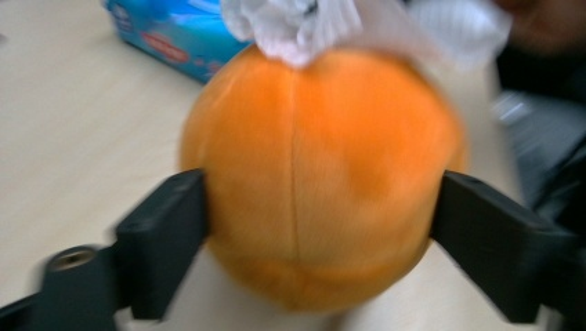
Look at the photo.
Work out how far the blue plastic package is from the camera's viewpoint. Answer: Approximately 9.5 inches.
